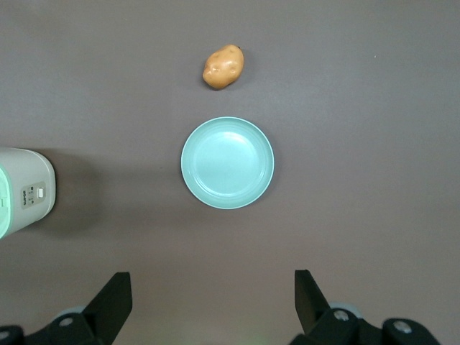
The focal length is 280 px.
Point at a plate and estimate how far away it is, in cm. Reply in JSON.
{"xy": [227, 161], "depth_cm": 60.0}
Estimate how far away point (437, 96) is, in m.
0.592
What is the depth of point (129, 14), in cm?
56.3
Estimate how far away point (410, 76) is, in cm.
58.5
